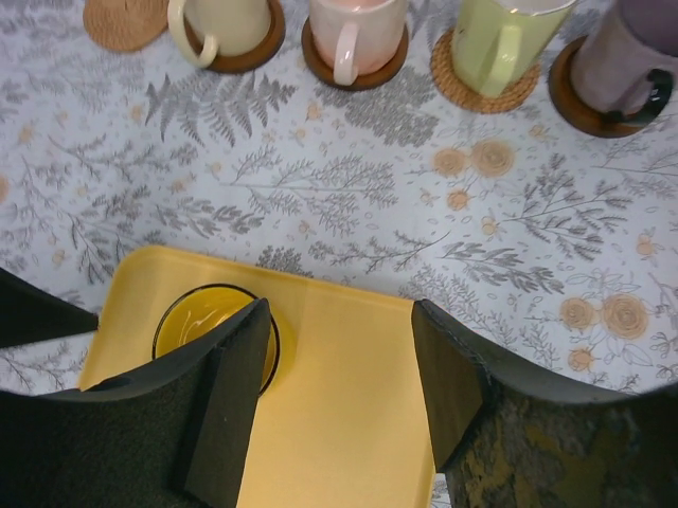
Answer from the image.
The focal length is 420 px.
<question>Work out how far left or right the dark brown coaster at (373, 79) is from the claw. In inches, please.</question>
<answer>Just about 1.2in right.</answer>
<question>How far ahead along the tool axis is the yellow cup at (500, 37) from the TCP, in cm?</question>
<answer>Close to 23.5cm.</answer>
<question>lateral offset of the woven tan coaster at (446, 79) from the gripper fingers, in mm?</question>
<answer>I'd say 102mm right.</answer>
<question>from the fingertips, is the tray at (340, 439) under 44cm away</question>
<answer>yes</answer>
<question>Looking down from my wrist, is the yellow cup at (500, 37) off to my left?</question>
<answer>no</answer>
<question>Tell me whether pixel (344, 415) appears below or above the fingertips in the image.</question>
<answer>Pixel (344, 415) appears below the fingertips in the image.</answer>
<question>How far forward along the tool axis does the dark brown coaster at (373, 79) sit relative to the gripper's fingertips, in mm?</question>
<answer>It's 311mm.</answer>
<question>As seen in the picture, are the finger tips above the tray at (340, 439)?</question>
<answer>Yes.</answer>
